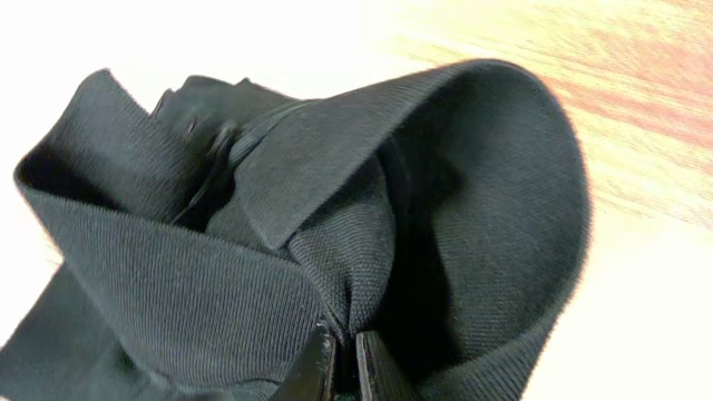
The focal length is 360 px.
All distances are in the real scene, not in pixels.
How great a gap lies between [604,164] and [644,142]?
2.3cm

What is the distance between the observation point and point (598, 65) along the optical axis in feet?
0.67

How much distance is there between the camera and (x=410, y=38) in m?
0.23

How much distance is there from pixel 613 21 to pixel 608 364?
0.19m

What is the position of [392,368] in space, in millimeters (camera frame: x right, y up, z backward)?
(7, -30, -64)

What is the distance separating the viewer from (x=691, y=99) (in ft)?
0.63

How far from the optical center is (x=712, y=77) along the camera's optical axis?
0.19 metres

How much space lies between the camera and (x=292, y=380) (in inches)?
2.39

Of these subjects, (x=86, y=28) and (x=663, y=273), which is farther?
(x=86, y=28)

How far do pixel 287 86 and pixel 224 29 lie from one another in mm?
70

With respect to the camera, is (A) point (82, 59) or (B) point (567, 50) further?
(A) point (82, 59)

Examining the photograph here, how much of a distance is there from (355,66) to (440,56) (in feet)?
0.18

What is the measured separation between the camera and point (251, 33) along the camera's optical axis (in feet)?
0.84

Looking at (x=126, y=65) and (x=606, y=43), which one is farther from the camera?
(x=126, y=65)

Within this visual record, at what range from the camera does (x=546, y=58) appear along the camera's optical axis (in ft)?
0.69

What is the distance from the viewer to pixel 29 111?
29.6cm

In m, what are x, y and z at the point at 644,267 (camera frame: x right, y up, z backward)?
(0.154, -0.036, -0.188)

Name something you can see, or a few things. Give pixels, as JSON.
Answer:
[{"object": "black ribbed fabric", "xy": [312, 223]}]
